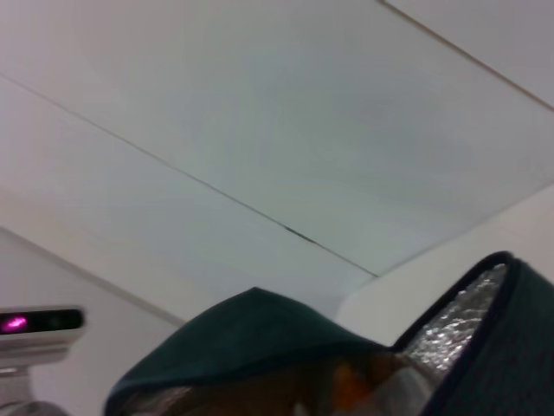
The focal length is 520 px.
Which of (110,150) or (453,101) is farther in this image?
(110,150)

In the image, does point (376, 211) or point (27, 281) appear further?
point (27, 281)

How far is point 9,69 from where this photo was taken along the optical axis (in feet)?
2.043

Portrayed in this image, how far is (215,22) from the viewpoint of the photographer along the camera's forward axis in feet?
1.432

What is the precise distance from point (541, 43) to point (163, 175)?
472 mm

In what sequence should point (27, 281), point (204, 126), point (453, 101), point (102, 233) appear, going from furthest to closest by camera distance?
point (27, 281), point (102, 233), point (204, 126), point (453, 101)

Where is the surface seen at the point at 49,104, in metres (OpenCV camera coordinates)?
(-0.286, -0.131, 0.651)

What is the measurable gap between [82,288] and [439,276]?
3.480 ft

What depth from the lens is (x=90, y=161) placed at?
28.97 inches

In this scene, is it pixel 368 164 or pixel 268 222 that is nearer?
pixel 368 164

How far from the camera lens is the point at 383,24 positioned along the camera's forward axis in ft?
1.249

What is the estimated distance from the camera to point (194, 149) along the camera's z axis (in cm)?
60.3

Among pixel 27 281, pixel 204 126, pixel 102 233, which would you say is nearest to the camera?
pixel 204 126

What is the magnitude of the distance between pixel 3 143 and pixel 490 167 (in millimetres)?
708

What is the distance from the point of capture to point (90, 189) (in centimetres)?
82.1

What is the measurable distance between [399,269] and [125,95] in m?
0.373

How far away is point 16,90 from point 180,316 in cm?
79.7

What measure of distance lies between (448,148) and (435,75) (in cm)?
7.9

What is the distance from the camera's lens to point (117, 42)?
19.83 inches

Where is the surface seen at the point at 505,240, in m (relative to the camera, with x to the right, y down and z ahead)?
(0.202, 0.027, 0.480)

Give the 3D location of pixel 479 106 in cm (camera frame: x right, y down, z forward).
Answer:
(15.3, -8.1, 40.9)

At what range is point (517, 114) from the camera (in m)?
0.406

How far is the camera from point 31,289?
4.378 ft
